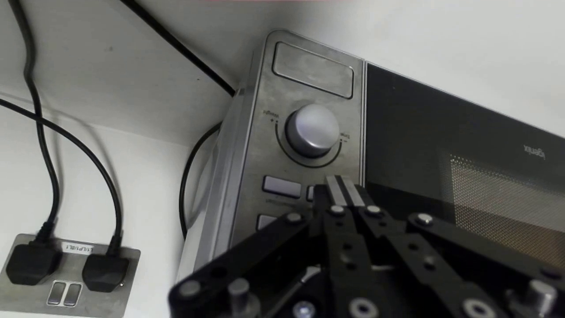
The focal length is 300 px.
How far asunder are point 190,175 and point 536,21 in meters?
0.406

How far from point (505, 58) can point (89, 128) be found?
478 mm

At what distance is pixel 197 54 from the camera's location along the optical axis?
0.864 ft

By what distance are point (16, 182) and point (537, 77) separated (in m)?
0.559

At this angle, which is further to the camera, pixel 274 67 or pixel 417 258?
pixel 274 67

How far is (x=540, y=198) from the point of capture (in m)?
0.254

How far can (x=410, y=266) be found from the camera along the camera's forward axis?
3.42 inches

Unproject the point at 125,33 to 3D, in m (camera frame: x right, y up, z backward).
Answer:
(-0.126, 0.104, -0.250)

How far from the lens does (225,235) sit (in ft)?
0.519

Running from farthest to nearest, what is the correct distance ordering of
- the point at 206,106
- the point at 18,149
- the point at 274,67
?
the point at 18,149 > the point at 206,106 > the point at 274,67

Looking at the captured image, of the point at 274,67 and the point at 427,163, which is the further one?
the point at 427,163

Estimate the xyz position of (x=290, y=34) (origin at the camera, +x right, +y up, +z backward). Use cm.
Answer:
(0.9, 8.6, -20.9)

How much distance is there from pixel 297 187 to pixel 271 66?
80 millimetres

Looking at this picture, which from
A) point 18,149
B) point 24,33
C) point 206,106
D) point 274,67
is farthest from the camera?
point 18,149

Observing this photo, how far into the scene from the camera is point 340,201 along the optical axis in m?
0.136

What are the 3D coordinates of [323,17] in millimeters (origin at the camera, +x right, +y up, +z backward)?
(32, 98, -210)

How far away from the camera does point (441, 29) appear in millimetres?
206

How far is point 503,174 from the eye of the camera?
0.806ft

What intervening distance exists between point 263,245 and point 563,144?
0.336m

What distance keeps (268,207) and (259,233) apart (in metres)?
0.052

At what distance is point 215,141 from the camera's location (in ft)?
1.404

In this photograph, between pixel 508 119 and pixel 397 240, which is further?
pixel 508 119

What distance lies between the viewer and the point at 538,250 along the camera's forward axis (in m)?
0.237
